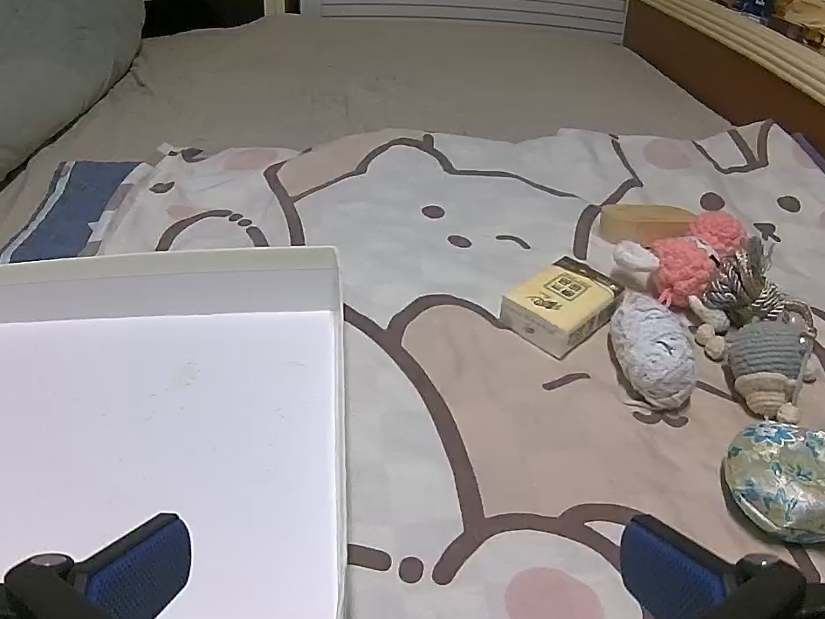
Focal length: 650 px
Prompt: Distance from the yellow box seen at x=564, y=304 to the white box seen at x=30, y=407?
A: 0.21 meters
B: 0.13 meters
C: 0.35 meters
D: 0.58 meters
Response: C: 0.35 meters

Prompt: teleop here, will the yellow box seen at x=564, y=304 fit between the pads at 0.027 meters open?
A: Yes
B: No
Response: B: No

